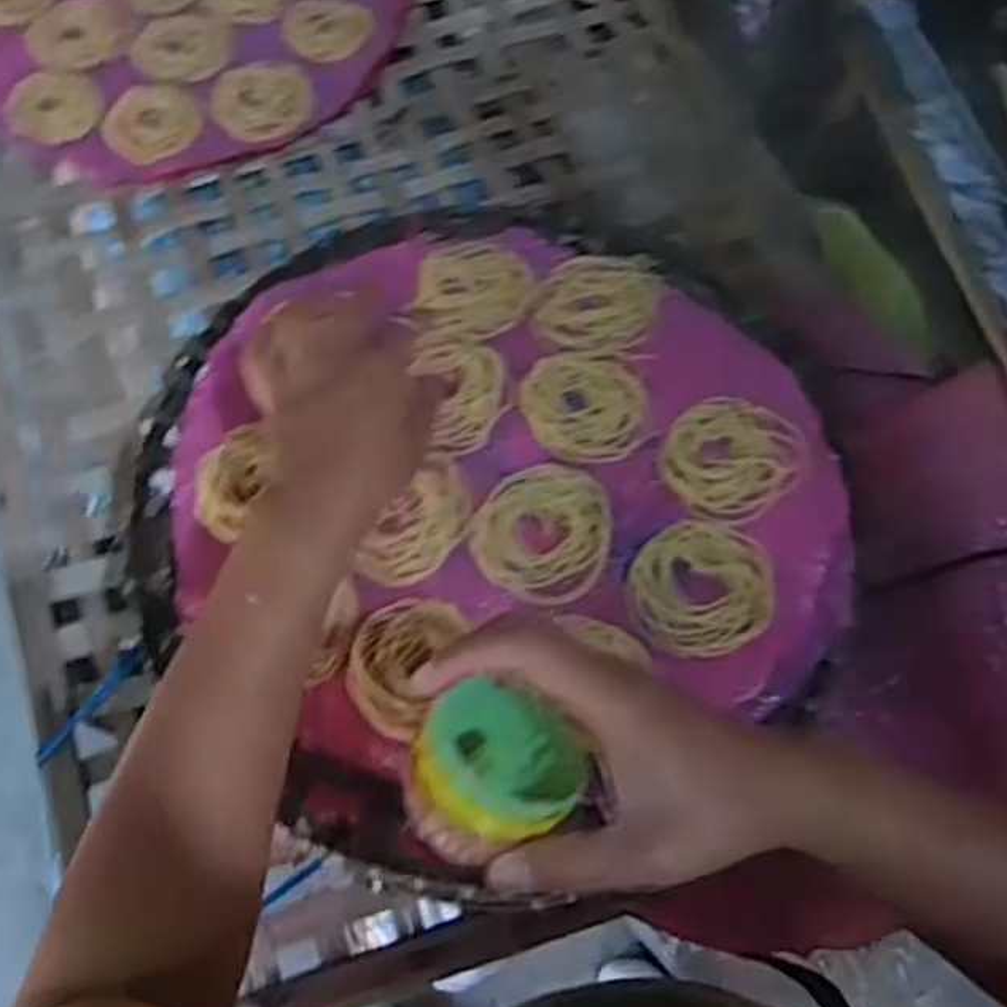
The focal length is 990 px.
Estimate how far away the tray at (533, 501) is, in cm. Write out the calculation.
Edge pixels: (158, 670), (758, 336)
True size ≈ 39.8 cm
Apparent size = √((758 - 158)² + (670 - 336)²) = 687 px
Distance = focal length · true size / apparent size = 990 · 39.8 / 687 = 57.4 cm
